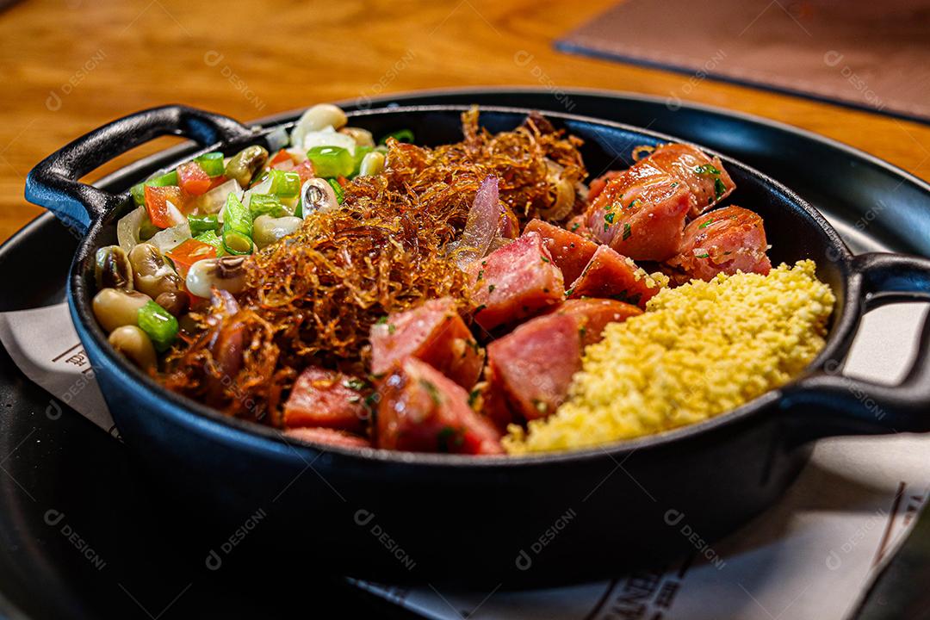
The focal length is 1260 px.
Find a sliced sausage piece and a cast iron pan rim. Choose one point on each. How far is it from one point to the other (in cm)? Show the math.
Sliced sausage piece: pixel (430, 413), depth ≈ 26.8 cm
Cast iron pan rim: pixel (380, 455), depth ≈ 25.4 cm
Difference across the image ≈ 1.2 cm
Depth difference = 26.8 - 25.4 = 1.4 cm
Distance = √(difference across the image² + depth difference²) = √(1.2² + 1.4²) = 1.8 cm
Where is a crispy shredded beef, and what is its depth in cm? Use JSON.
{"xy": [362, 265], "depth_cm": 33.2}
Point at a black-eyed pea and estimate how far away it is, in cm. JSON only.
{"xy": [117, 306], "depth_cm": 30.6}
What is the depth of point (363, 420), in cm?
29.0
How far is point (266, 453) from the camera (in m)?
0.259
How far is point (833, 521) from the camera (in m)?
0.289
